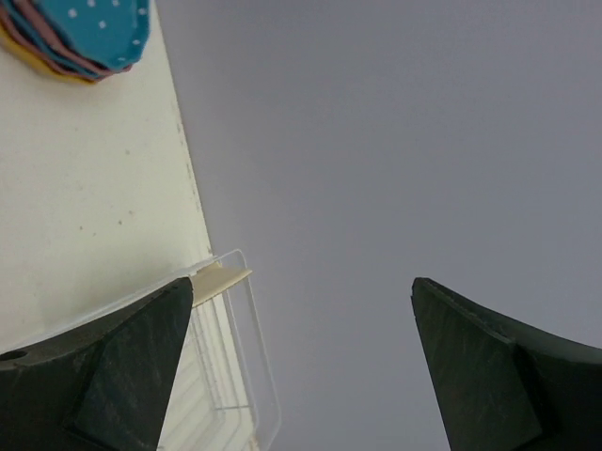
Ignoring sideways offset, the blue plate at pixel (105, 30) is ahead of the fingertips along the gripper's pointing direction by 38.3 cm.
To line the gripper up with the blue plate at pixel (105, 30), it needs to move 23.1 cm left.
